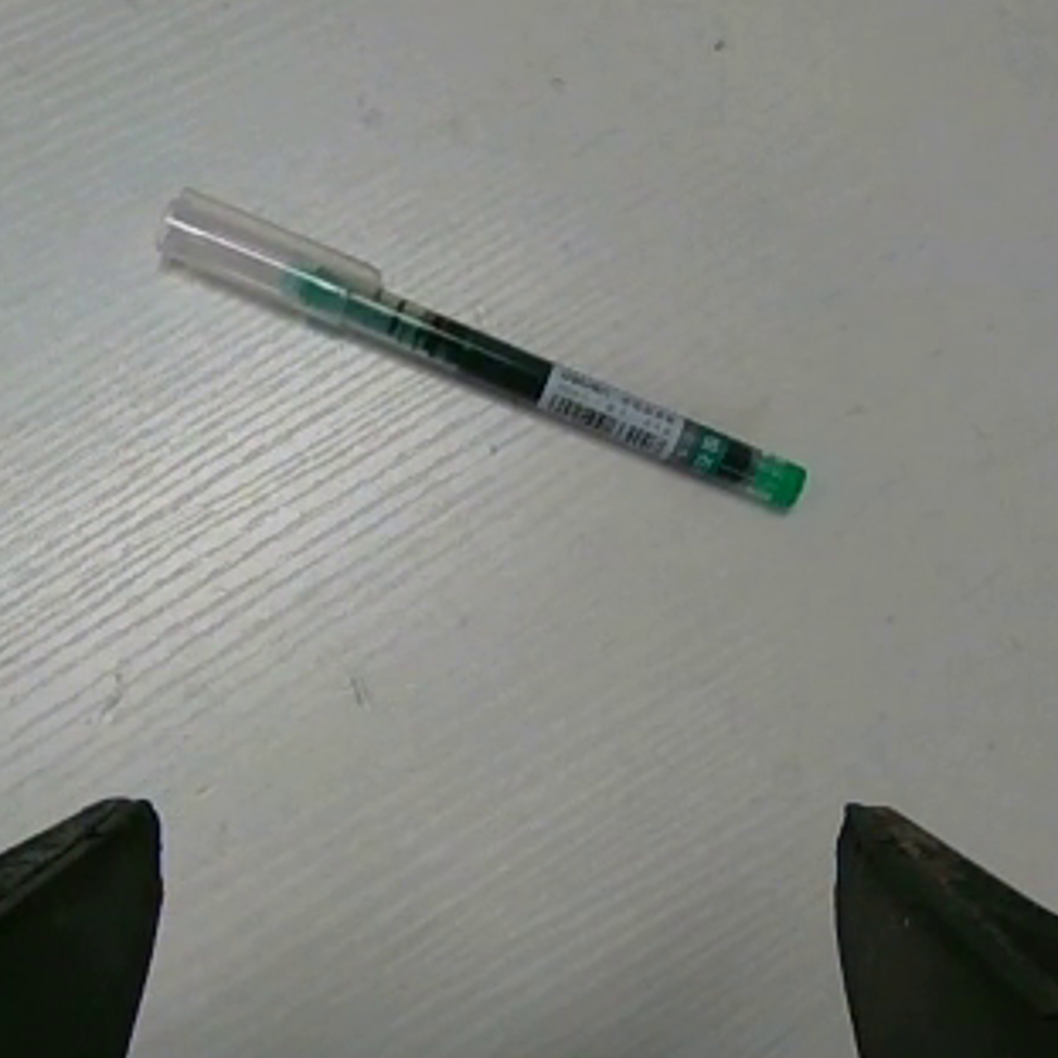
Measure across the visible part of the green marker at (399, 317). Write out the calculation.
Physical size ≈ 14.4 cm
Opposite edges: (163, 220), (805, 484)
Apparent size = √((805 − 163)² + (484 − 220)²) = 694 px
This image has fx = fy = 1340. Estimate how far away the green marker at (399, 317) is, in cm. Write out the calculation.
Depth = focal length × physical size / apparent size = 1340 × 14.4 / 694 = 27.8 cm
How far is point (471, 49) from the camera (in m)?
0.285
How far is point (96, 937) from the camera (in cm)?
13.0
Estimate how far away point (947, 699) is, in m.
0.291
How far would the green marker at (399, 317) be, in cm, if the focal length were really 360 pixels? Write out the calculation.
Depth = focal length × physical size / apparent size = 360 × 14.4 / 694 = 7.5 cm
